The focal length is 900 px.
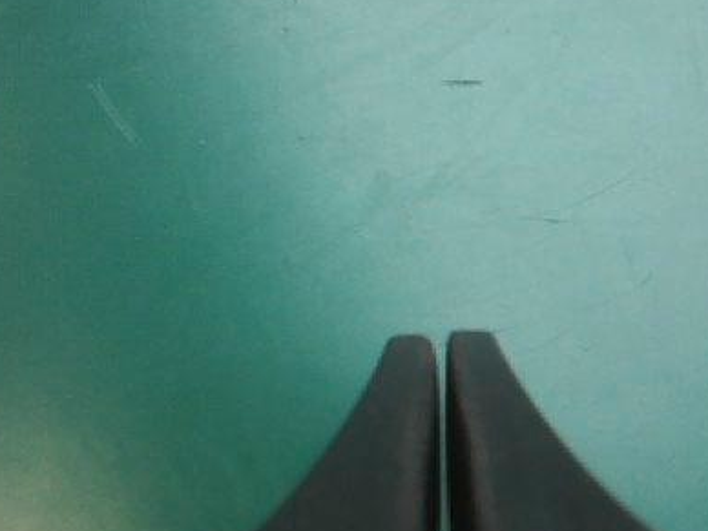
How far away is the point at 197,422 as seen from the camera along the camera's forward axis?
20.7 centimetres

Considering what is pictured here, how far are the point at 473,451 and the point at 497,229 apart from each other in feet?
0.415

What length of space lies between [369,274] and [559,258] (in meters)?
0.044

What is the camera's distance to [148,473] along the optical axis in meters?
0.206

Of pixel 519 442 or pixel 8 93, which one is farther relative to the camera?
pixel 8 93

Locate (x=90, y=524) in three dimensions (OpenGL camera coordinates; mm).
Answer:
(-55, -54, -205)

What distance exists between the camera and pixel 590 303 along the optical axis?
0.680 feet

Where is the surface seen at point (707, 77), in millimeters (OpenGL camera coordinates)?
(87, 46, -213)

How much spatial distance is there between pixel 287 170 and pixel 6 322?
69mm

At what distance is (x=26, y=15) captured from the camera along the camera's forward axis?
0.220 meters

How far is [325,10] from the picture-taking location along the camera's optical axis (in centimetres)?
21.8

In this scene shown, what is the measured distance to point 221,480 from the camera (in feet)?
0.674

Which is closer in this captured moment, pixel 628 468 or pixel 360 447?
pixel 360 447

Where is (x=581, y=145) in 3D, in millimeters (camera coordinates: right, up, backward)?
(55, 29, -212)

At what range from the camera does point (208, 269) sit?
0.693ft

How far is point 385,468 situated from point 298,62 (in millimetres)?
148

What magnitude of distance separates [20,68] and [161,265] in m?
0.059

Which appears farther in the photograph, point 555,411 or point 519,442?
point 555,411

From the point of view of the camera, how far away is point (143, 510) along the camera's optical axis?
0.205m

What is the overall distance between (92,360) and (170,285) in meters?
0.023

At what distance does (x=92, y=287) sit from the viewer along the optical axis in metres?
0.211
